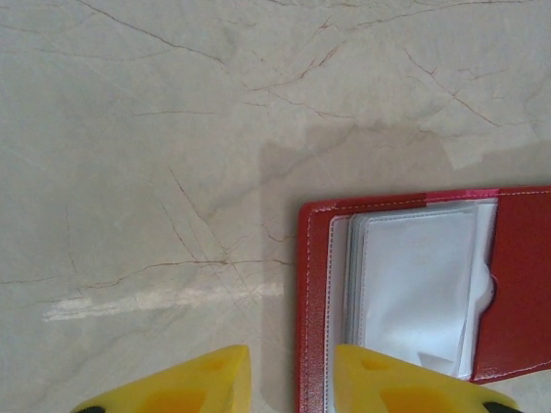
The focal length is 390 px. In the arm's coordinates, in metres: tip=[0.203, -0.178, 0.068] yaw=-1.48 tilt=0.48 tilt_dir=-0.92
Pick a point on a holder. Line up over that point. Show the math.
Holder: pixel (531, 267)
Spot straight below the gripper: (232, 289)
Error right in the image ≈ 0.151 m
Error up in the image ≈ -0.010 m (measured in the arm's xy plane; from this camera angle, the point appears above the landing spot)
Image right, in the arm's axes = (cos(yaw), sin(yaw)) = (cos(-1.48), sin(-1.48)) = (0.091, -0.996)
Image up, in the arm's axes = (-sin(yaw), cos(yaw)) = (0.996, 0.091)
Move = error right * image right + error up * image up = 0.151 * (0.091, -0.996) + (-0.010) * (0.996, 0.091) = (0.004, -0.151) m
Target = tip + move = (0.203, -0.178) + (0.004, -0.151) = (0.207, -0.329) m
Distance to move = sqrt(0.004^2 + (-0.151)^2) = 0.151 m
Lined up before the move (within 0.02 m)? 0.151 >= 0.02, so no
